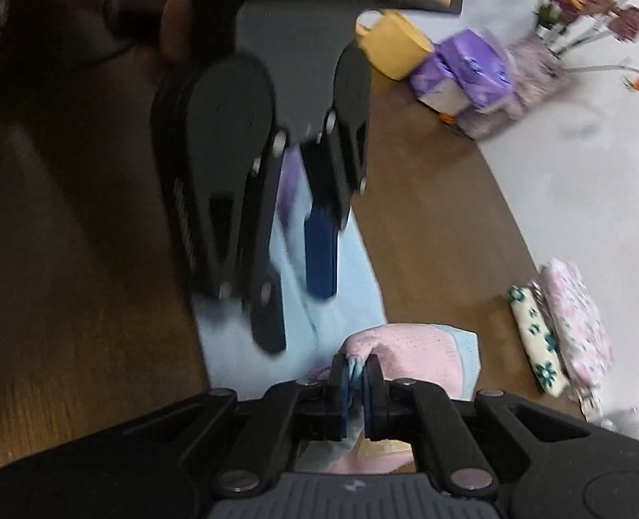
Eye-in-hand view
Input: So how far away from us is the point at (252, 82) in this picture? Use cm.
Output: 12.6cm
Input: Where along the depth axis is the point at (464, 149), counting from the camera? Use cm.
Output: 66.8cm
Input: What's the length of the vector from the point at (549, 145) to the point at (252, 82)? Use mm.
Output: 740mm
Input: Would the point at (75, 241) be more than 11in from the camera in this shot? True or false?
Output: false
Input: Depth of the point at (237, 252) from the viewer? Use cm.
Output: 15.8cm
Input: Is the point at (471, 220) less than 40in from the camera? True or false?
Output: true
